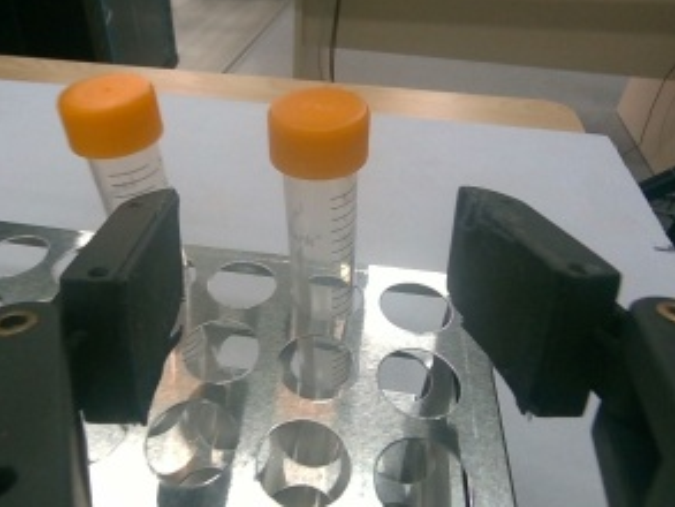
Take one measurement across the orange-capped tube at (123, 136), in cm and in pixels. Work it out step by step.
Physical size ≈ 1.9 cm
Edge pixels: (77, 152), (162, 124)
Apparent size = sqrt((162 - 77)^2 + (152 - 124)^2) = 89 px
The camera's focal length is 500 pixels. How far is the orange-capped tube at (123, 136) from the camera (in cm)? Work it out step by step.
Distance = focal length * physical size / apparent size = 500 * 1.9 / 89 = 10.7 cm
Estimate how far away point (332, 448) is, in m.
0.10
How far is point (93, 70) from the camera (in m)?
0.51
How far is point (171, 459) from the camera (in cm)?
10.1
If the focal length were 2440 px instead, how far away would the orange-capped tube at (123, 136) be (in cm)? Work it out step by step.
Distance = focal length * physical size / apparent size = 2440 * 1.9 / 89 = 52.1 cm
